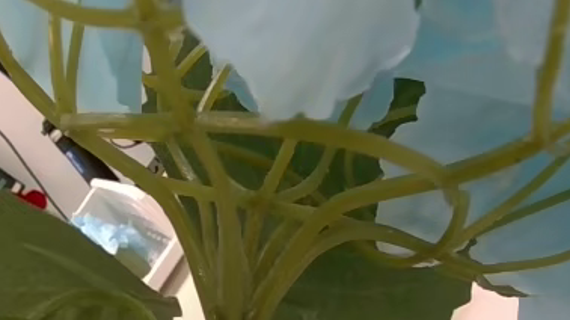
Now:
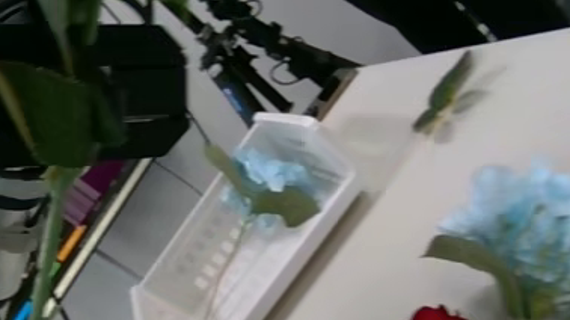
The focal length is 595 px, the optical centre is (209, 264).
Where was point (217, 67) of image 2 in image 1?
[58, 134]
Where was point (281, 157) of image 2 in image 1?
[115, 220]
